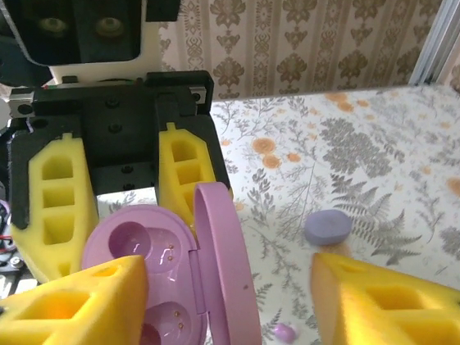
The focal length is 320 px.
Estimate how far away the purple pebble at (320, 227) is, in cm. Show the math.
Actual span: about 5.8 cm
Edges: (304, 227), (351, 227)
Apparent span = 351 - 304 = 47 px
Depth = focal length * actual span / apparent span = 320 * 5.8 / 47 = 39.5 cm
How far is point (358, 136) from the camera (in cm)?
56.8
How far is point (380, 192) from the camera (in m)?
0.47
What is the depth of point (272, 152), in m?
0.54
